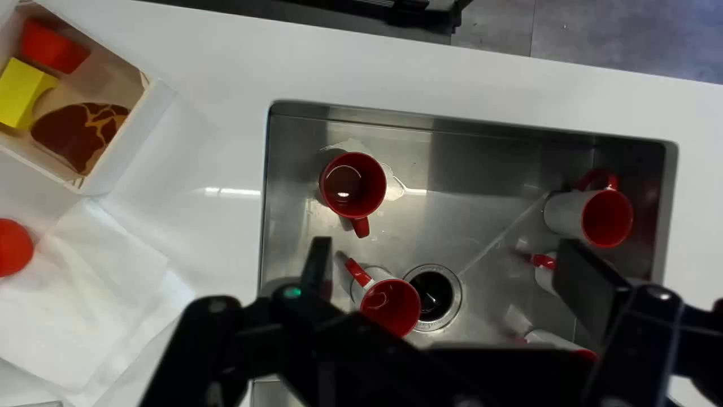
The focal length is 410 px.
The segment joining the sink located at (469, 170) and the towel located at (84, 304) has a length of 560 mm.
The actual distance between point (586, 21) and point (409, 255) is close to 1369 mm.
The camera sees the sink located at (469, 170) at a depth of 694 mm.
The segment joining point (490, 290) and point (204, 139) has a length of 526 mm.
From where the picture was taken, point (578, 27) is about 1535 mm away.
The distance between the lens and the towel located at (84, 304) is 430 mm.
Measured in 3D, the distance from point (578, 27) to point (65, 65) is 1650 mm.
